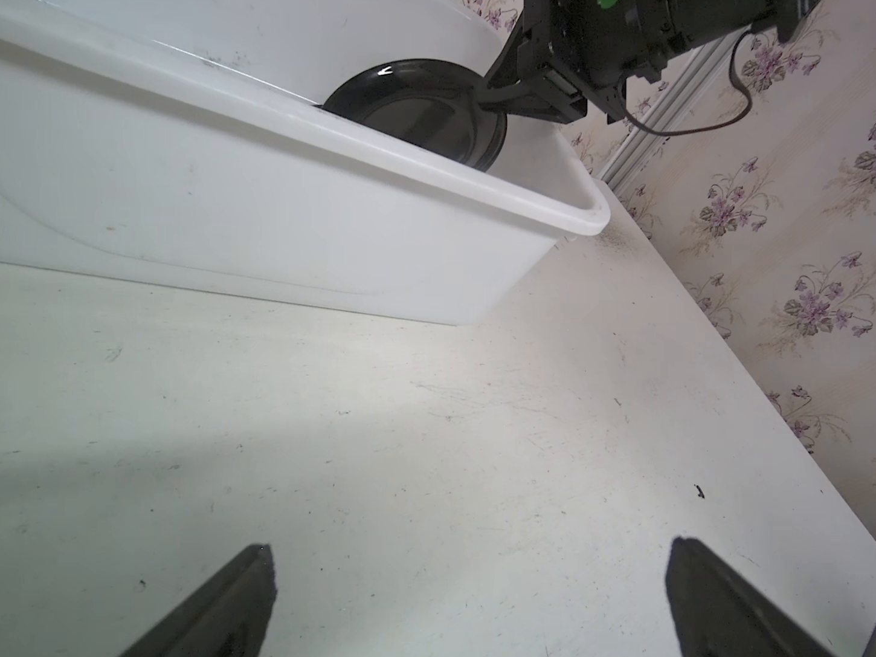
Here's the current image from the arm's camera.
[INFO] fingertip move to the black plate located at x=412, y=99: 2.1 in left, 3.8 in up and 13.0 in forward
